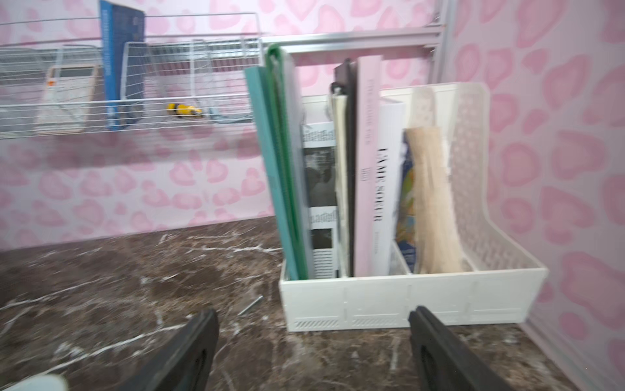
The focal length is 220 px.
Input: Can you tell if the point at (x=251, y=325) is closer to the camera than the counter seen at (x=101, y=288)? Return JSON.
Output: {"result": true}
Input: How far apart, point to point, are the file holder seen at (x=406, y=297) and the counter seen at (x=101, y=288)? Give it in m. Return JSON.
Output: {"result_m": 0.540}
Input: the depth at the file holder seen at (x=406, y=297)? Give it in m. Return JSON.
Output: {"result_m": 0.281}
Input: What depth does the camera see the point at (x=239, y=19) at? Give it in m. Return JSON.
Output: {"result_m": 0.452}
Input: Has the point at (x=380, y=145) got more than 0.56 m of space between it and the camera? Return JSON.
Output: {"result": false}
